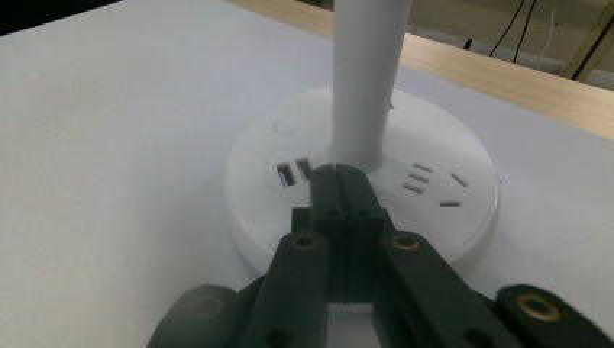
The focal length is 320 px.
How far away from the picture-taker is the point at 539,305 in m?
0.057

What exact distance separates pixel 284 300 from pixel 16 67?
0.345 metres

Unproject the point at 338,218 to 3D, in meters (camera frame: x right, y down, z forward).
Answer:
(0.008, 0.011, 0.078)

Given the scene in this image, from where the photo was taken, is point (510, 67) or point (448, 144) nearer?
point (448, 144)

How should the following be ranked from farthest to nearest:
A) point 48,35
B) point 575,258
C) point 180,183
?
point 48,35, point 180,183, point 575,258

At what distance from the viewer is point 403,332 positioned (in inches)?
2.48

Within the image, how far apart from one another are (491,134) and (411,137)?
0.252 ft

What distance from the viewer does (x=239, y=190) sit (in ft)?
0.412

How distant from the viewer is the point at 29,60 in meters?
0.278

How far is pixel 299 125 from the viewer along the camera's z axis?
15.1cm

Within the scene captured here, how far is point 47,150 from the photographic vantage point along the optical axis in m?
0.193

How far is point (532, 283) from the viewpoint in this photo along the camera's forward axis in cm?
12.5

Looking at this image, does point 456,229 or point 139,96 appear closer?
point 456,229

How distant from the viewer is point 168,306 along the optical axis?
0.406 feet

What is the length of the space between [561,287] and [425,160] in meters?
0.072

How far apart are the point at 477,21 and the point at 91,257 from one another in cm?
140.0

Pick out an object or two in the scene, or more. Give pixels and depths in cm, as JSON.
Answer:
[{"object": "round button", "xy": [284, 128], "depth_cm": 15.0}, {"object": "white stem", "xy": [367, 80], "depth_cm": 10.1}]

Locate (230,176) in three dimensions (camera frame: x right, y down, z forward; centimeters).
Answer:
(-3.1, 0.1, 13.1)
